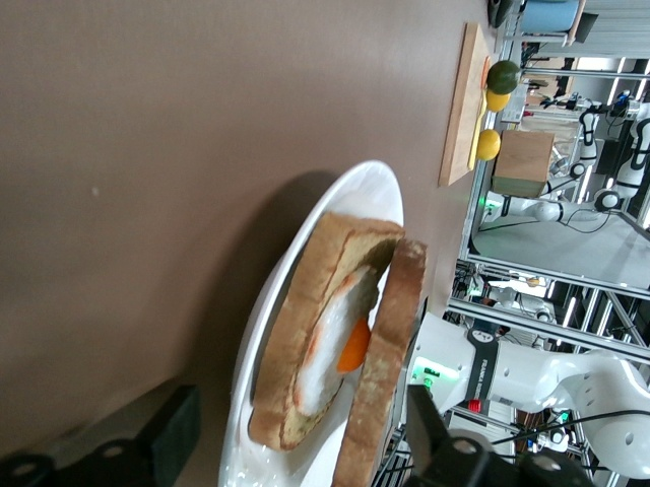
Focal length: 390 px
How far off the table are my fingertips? To bring its tips level with the table, the hand must descend 42 mm.
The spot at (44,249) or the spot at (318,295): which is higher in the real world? The one that's higher is the spot at (318,295).
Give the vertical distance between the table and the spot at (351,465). The spot at (351,465) is 58 mm above the table.
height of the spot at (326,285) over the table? Relative to the table, the height of the spot at (326,285) is 35 mm.
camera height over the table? The lens's height over the table is 100 mm.
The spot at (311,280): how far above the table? Measured up from the table, the spot at (311,280) is at 28 mm.
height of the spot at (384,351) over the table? Measured up from the table, the spot at (384,351) is at 63 mm.
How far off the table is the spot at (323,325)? Measured up from the table, the spot at (323,325) is at 34 mm.
